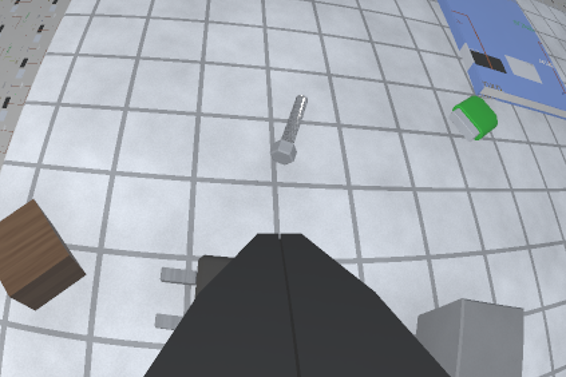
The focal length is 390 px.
Counting only the direction the gripper points, the cube at (30, 257) is ahead of the jaw tips by 0.3 inches.
The lateral move that lines the hand up with the bolt is 0.4 inches right.
For the arm to point straight at the block at (477, 344), its up/down shift in the gripper's own frame is 2.1 inches down.
Pointing the fingers straight at the book calls for a shift of 9.2 inches right and 1.0 inches up.
Of the spot at (378, 253) and the plug at (474, 118), the fingers are closer to the spot at (378, 253).
Compared with the jaws, the cube at (30, 257) is off to the left.
The planar move that aligns the end effector with the spot at (58, 111) is 5.0 inches left and 0.1 inches up.
